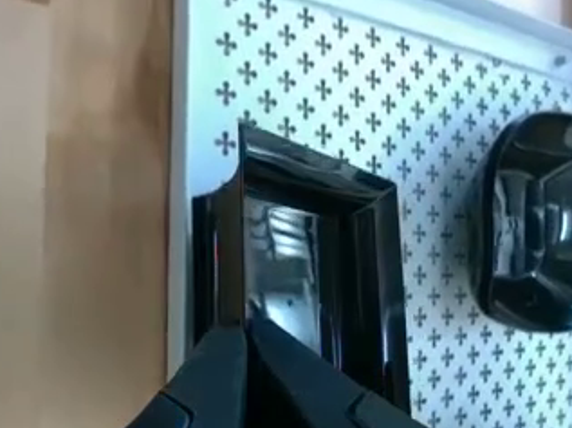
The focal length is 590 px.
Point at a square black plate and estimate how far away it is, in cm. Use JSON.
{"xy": [304, 277], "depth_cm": 16.4}
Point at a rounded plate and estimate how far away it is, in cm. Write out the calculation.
Position in the image: (551, 221)
Opposite edges: (547, 112), (547, 331)
Size in pixels = 331 - 112 = 219 px
True size ≈ 8.4 cm
Distance = focal length * true size / size in pixels = 590 * 8.4 / 219 = 22.6 cm
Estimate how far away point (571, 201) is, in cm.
22.7
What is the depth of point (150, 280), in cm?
17.2
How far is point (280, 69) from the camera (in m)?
0.196
